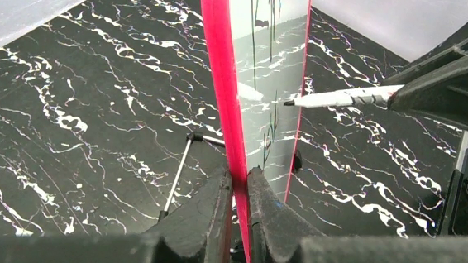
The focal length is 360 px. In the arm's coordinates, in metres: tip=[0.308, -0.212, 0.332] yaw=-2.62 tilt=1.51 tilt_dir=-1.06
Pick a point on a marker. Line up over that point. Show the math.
Marker: pixel (338, 98)
Spot straight below the gripper: (238, 171)
Gap right in the image ~ 0.068 m
Gap up in the image ~ 0.075 m
Image right, in the arm's axes = (cos(yaw), sin(yaw)) = (cos(-2.62), sin(-2.62)) = (-0.867, -0.498)
Image up, in the arm's axes = (-sin(yaw), cos(yaw)) = (0.498, -0.867)
Move = gap right * image right + gap up * image up = 0.068 * (-0.867, -0.498) + 0.075 * (0.498, -0.867) = (-0.022, -0.099) m
Goal = tip + move = (0.308, -0.212) + (-0.022, -0.099) = (0.286, -0.311) m
Length of the move = sqrt((-0.022)**2 + (-0.099)**2) = 0.101 m
Lined up to begin with (within 0.02 m)? 0.101 >= 0.02, so no
